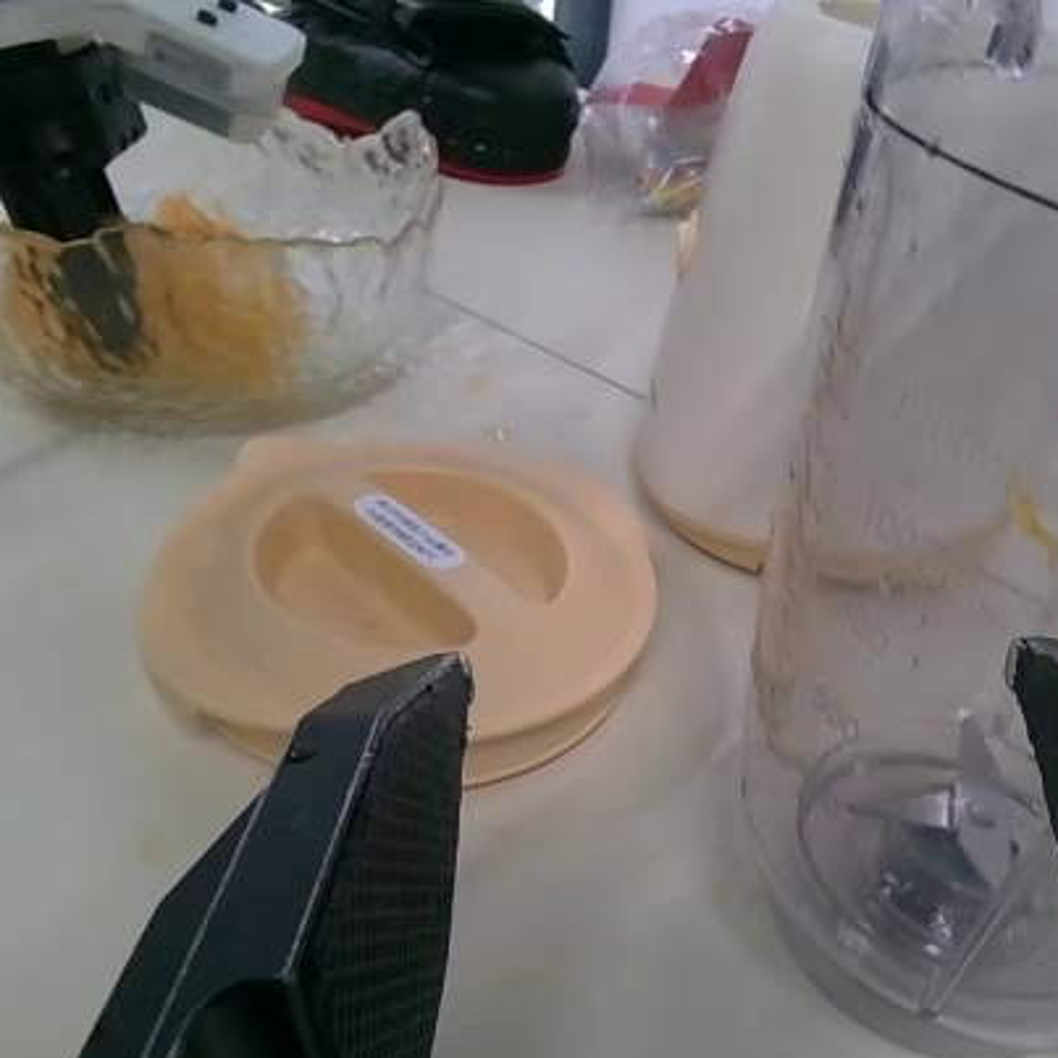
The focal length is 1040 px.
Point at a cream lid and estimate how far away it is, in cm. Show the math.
Pixel: (523, 634)
Edges: (152, 570), (643, 642)
Size in pixels = √((643 − 152)² + (642 − 570)²) = 496 px
Actual size ≈ 12.6 cm
Depth = focal length × actual size / size in pixels = 1040 × 12.6 / 496 = 26.4 cm
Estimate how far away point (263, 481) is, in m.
0.292
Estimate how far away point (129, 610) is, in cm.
27.2
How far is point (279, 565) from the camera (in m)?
0.278
